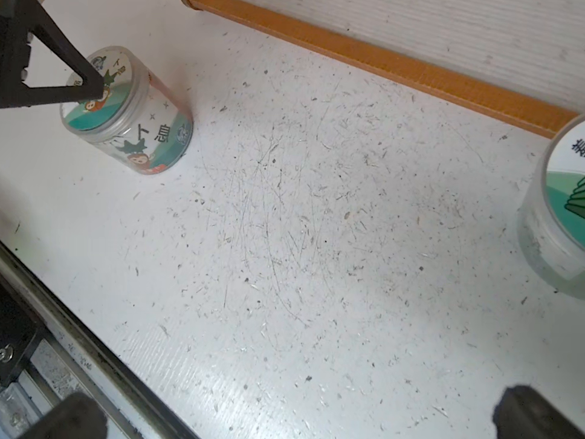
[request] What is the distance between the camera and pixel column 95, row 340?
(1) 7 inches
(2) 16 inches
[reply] 2
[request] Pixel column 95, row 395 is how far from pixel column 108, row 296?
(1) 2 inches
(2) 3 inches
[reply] 2
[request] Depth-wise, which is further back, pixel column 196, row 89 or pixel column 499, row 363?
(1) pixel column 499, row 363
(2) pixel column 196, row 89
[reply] 2
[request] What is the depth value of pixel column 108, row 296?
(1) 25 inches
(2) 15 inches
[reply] 2
